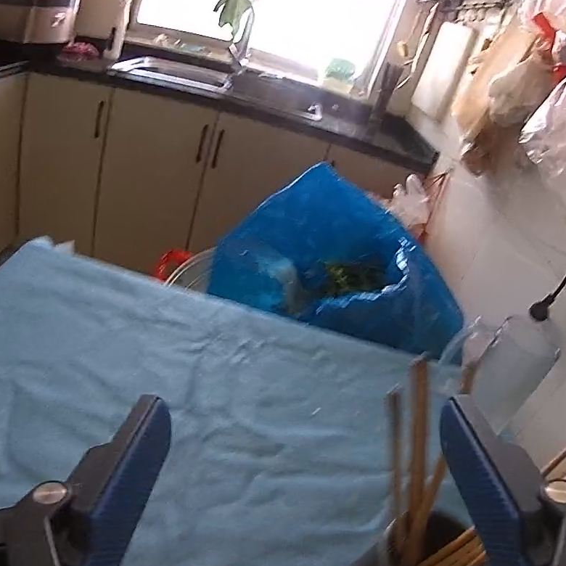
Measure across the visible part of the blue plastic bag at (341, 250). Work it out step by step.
Physical span ≈ 37.9 cm
Edge pixels: (243, 221), (443, 281)
Span in pixels = √((443 - 243)² + (281 - 221)²) = 209 px
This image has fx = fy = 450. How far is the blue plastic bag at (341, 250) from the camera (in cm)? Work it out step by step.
Depth = focal length · physical span / span in pixels = 450 · 37.9 / 209 = 81.6 cm
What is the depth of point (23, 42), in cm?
109.9
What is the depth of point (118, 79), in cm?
124.7
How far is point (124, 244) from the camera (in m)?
1.560
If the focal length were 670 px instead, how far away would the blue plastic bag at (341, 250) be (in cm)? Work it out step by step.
Depth = focal length · physical span / span in pixels = 670 · 37.9 / 209 = 121.5 cm
